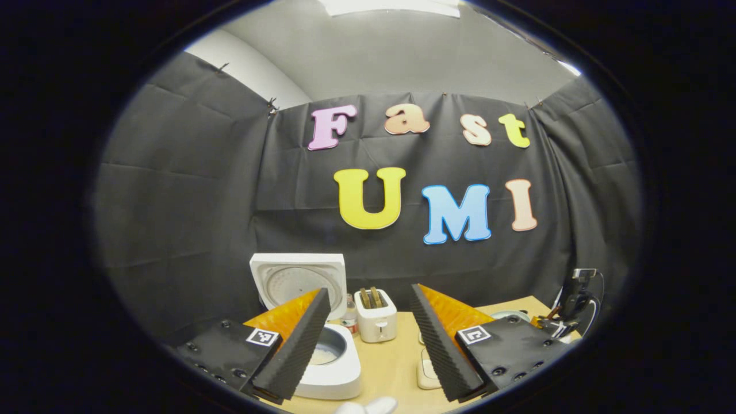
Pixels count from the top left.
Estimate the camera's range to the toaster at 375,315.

Roughly 52 cm

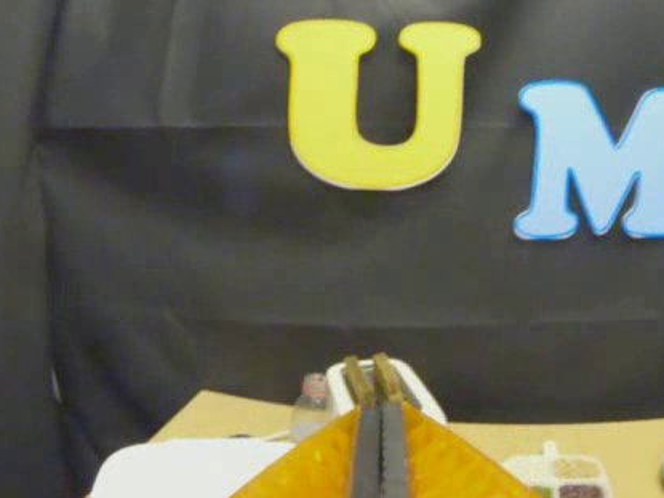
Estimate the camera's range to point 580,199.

Roughly 86 cm

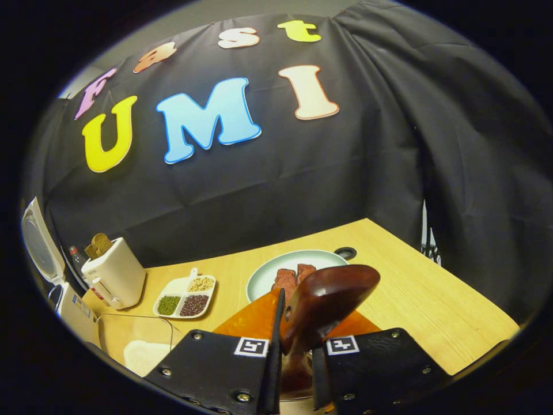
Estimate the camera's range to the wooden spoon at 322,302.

Roughly 5 cm

